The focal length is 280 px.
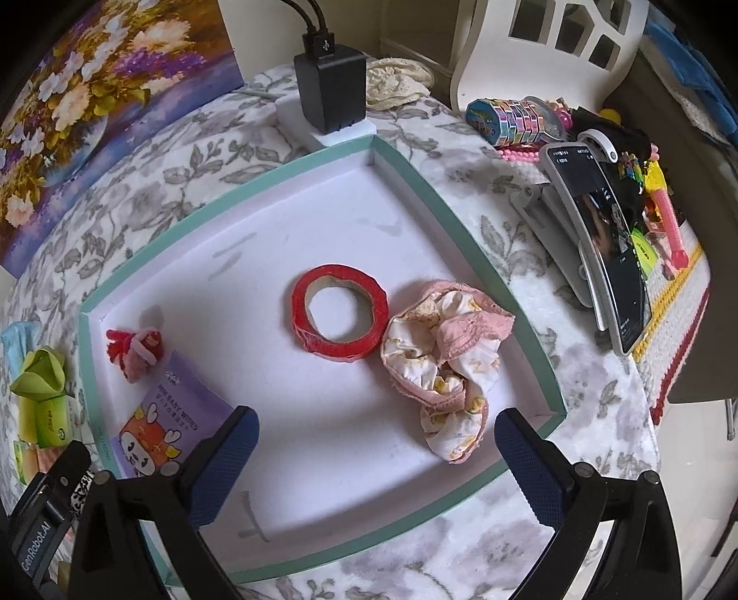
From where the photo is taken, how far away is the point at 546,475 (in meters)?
0.063

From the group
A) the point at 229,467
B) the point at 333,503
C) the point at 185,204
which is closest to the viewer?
the point at 229,467

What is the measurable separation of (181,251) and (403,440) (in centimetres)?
20.7

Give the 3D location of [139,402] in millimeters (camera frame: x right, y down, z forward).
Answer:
(-173, 57, 150)

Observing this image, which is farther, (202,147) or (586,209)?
(202,147)

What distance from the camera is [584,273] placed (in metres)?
0.165

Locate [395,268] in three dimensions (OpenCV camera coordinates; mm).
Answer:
(13, -36, 177)

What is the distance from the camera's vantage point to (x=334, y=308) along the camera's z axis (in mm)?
169

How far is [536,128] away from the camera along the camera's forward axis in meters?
0.207

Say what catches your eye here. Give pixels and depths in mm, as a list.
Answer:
- pink frilled scrunchie (443,365): 138 mm
- teal-rimmed tray (415,223): 187 mm
- red tape roll (339,316): 168 mm

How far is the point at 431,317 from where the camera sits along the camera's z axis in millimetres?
146

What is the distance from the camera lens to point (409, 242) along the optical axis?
0.599ft

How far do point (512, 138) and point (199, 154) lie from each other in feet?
1.055

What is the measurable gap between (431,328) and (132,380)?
0.199 meters

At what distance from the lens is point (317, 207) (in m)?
0.191

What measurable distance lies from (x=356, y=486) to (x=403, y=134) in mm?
281

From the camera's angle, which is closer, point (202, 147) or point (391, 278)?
point (391, 278)

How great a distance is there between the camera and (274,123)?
0.224m
